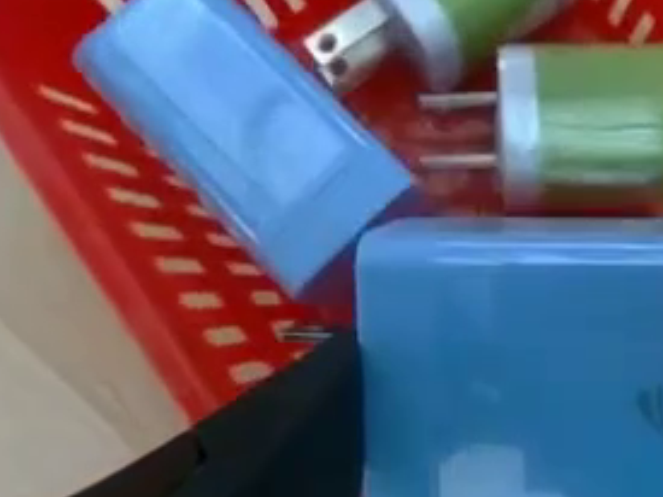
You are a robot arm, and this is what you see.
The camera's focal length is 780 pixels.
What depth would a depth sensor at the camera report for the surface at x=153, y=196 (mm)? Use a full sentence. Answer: Relative to the camera, the surface at x=153, y=196 sits at a depth of 147 millimeters.
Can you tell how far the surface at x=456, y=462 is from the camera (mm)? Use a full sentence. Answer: The distance from the camera to the surface at x=456, y=462 is 101 millimeters.
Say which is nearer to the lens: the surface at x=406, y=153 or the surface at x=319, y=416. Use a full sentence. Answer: Comparing the surface at x=406, y=153 with the surface at x=319, y=416, the nearer to the camera is the surface at x=319, y=416.
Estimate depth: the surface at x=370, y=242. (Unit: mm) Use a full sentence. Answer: The camera is separated from the surface at x=370, y=242 by 106 millimeters.
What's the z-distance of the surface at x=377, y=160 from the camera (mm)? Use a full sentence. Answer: The estimated depth of the surface at x=377, y=160 from the camera is 126 millimeters.
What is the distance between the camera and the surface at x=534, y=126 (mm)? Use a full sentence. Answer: The surface at x=534, y=126 has a depth from the camera of 134 millimeters.
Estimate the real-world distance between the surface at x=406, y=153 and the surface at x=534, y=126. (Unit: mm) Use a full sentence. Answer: distance from the surface at x=406, y=153 to the surface at x=534, y=126 is roughly 40 millimeters
